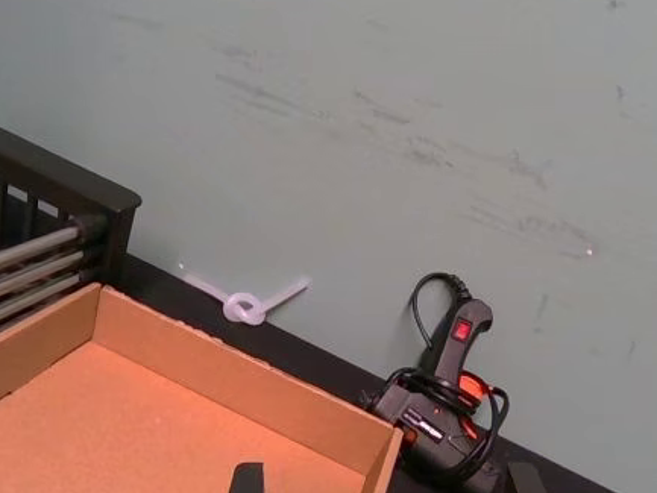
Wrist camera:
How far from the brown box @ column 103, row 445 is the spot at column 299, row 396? About 0.11 m.
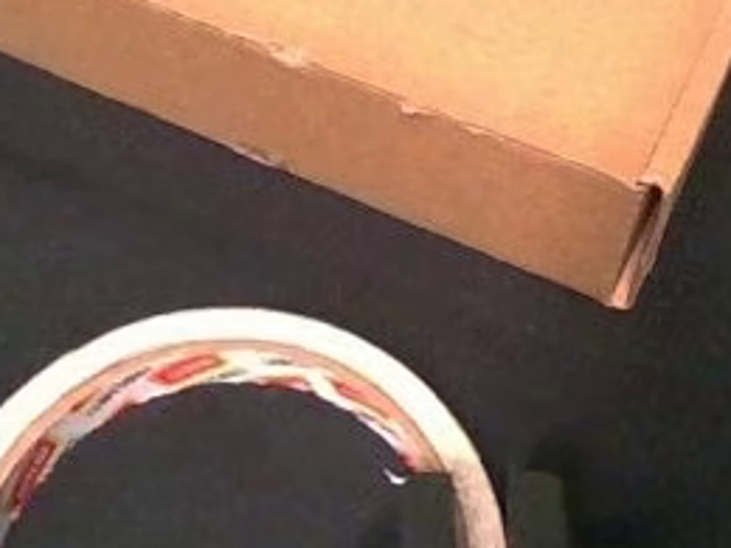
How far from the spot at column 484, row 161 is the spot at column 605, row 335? About 0.04 m.
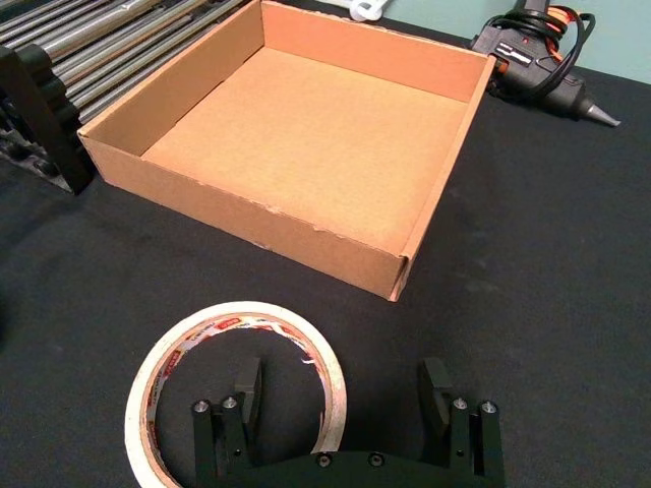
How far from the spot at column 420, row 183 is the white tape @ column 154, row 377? About 0.19 m.
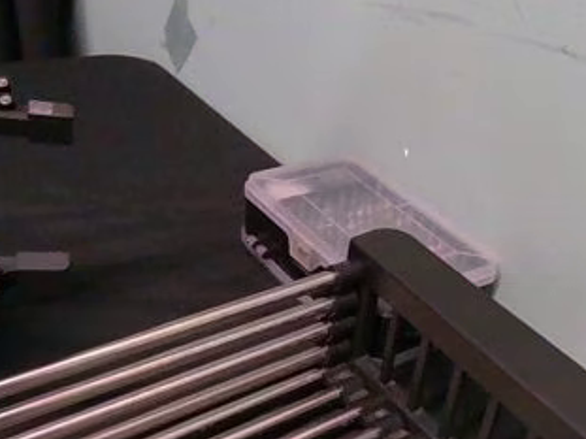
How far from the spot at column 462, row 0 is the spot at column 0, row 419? About 0.31 m.
